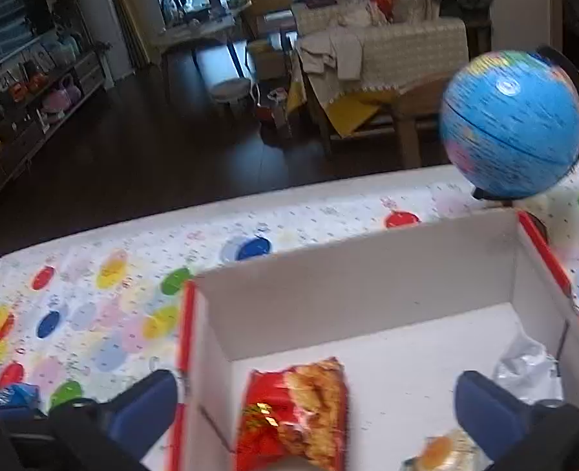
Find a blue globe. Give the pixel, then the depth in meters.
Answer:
(514, 125), 0.362 meters

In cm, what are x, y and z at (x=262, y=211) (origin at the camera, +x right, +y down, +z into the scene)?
(-3.7, -3.3, 64.9)

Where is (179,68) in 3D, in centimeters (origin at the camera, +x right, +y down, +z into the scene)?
(-102.6, -155.4, 422.7)

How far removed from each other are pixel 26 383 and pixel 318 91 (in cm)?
175.4

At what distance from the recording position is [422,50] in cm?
184.4

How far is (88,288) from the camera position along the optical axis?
599 mm

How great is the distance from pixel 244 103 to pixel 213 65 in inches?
44.67

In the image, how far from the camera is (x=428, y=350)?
408mm

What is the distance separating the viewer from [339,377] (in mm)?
363

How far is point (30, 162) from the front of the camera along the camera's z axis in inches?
126.37

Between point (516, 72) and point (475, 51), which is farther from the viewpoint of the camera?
point (475, 51)

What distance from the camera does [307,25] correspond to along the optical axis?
2428 mm

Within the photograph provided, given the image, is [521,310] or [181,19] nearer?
[521,310]

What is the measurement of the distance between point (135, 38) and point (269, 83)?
236.9 cm

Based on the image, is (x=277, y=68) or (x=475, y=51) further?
(x=277, y=68)

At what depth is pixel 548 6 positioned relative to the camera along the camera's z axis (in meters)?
1.767

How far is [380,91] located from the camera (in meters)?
1.998

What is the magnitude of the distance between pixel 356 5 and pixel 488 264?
6.799 ft

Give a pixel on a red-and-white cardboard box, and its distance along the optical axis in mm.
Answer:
[362,277], 403 mm
